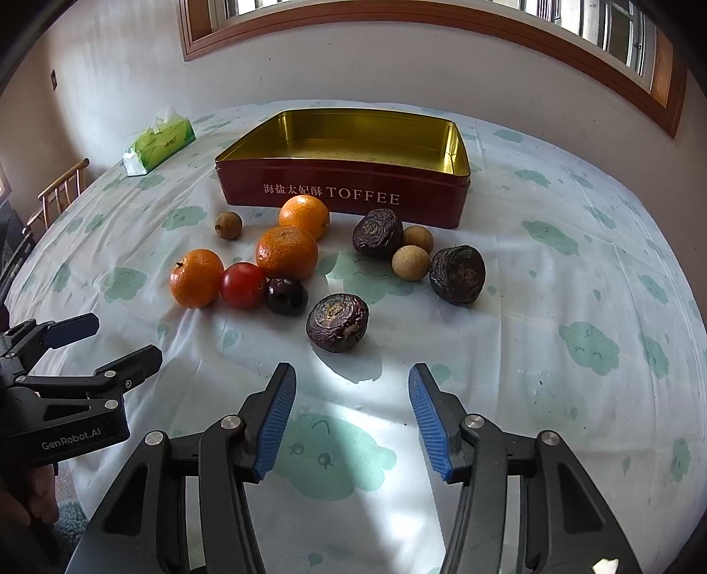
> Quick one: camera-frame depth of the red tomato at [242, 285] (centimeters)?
15.9
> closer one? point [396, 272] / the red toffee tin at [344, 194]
point [396, 272]
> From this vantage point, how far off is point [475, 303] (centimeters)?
17.3
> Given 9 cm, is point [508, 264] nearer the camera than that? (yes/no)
No.
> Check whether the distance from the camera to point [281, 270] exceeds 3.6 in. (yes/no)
Yes.
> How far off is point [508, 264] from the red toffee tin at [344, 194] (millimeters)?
148
